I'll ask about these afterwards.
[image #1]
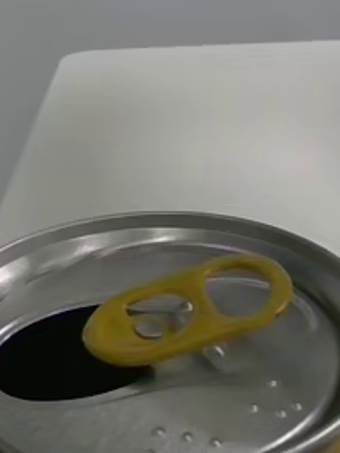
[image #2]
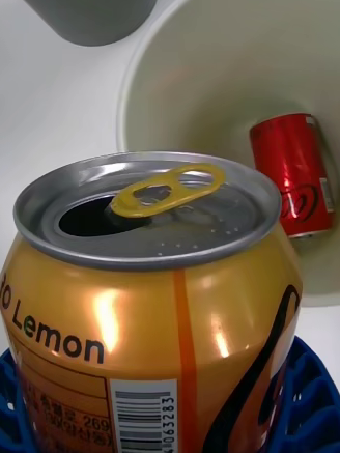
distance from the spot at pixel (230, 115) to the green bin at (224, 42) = 119mm
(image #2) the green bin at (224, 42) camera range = 294mm
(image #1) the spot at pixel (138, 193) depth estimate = 429mm
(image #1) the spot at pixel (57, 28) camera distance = 1568mm
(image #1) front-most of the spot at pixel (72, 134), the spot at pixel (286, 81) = the spot at pixel (72, 134)
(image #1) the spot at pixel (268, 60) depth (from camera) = 729mm
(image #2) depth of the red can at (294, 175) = 398mm
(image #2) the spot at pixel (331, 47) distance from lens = 303mm
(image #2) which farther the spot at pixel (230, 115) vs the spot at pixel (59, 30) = the spot at pixel (59, 30)
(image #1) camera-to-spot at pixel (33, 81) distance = 1623mm
